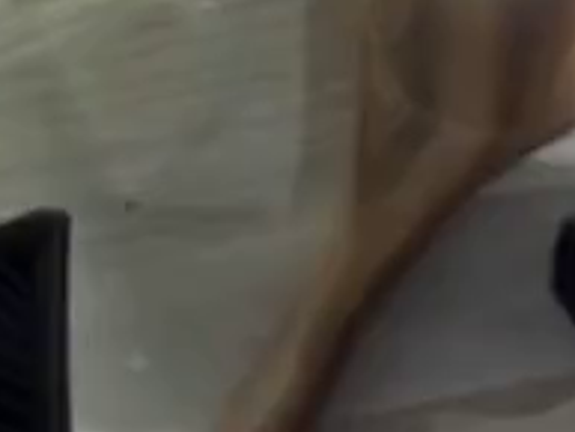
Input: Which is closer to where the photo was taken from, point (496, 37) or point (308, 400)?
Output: point (496, 37)
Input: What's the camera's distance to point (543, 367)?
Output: 239 mm
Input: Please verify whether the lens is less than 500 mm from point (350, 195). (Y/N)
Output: Y
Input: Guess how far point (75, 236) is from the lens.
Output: 223 mm
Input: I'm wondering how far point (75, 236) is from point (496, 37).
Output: 92 mm
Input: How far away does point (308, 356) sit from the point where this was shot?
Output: 227 mm
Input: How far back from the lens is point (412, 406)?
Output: 240 mm
